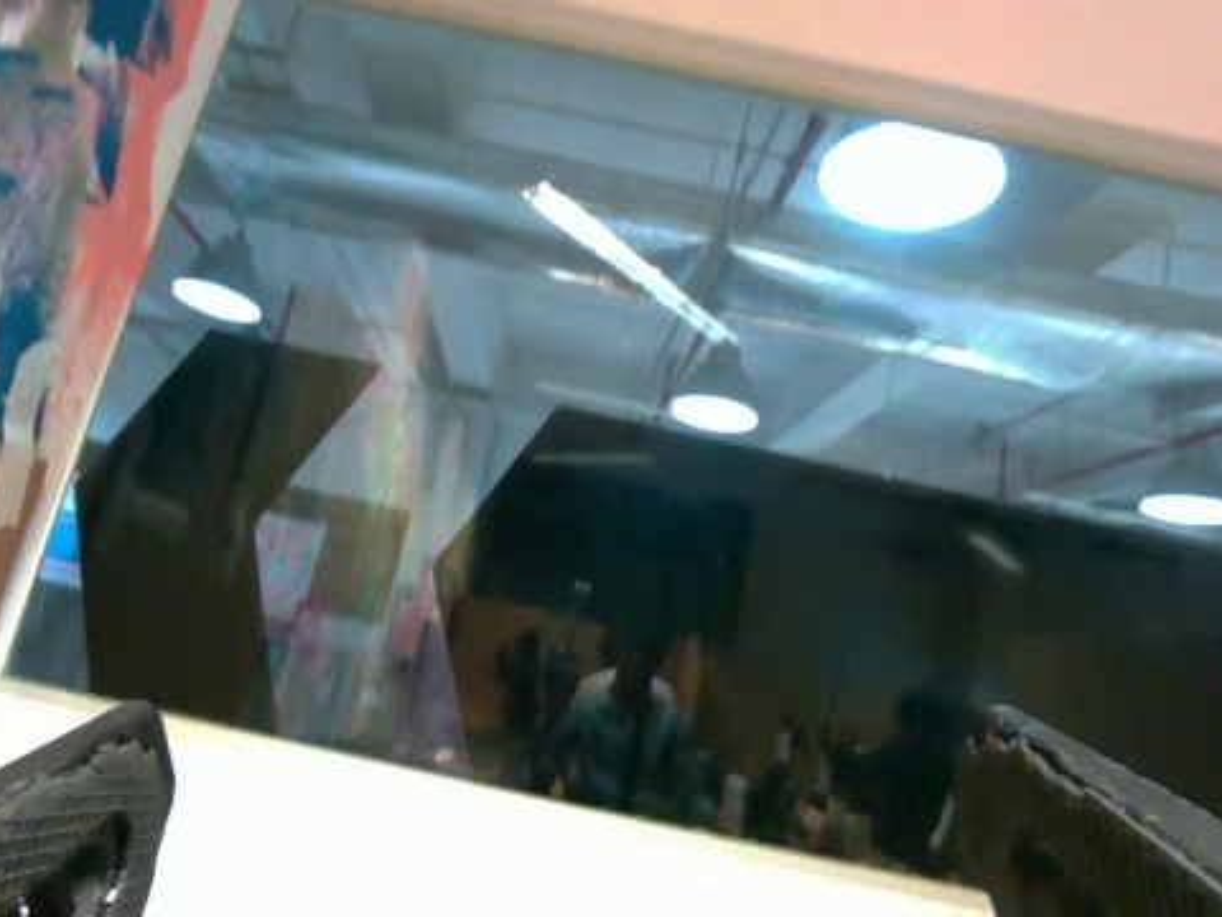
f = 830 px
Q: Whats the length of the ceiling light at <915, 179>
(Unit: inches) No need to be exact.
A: approx. 9 in
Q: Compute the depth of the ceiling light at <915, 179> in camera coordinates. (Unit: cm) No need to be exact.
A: approx. 101 cm
